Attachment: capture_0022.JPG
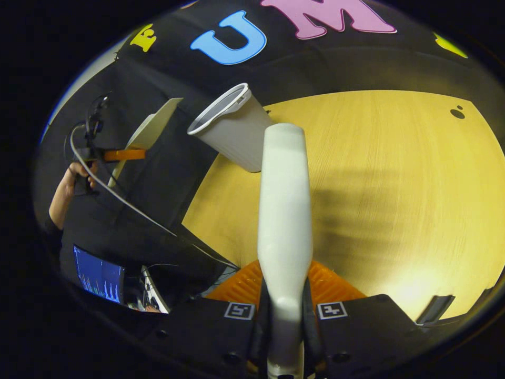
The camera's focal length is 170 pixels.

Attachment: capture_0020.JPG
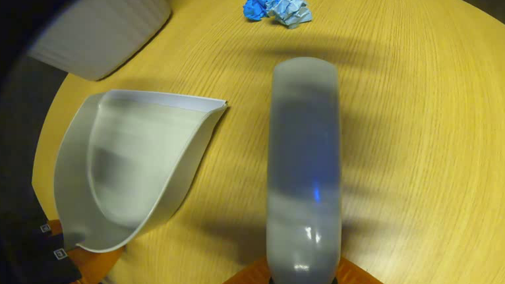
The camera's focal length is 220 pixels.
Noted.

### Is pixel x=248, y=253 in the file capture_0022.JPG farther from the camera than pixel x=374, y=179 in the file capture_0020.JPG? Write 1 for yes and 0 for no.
1

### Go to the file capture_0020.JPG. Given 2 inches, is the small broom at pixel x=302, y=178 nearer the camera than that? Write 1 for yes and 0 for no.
0

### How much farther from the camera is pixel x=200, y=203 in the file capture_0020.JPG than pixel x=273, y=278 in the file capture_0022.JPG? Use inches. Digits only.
2.4

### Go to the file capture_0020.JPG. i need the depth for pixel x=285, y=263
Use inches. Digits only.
3.2

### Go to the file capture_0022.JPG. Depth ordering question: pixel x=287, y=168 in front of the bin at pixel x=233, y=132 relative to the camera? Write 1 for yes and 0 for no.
1

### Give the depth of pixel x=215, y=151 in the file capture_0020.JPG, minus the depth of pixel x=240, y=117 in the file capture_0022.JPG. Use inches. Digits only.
-9.3

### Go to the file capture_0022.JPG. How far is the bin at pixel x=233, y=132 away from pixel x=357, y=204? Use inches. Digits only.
13.9

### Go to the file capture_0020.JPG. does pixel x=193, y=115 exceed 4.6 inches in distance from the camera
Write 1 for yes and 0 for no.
1

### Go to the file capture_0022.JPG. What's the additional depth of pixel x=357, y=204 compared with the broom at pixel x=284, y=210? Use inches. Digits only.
7.2

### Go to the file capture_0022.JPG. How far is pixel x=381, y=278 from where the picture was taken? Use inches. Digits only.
7.4

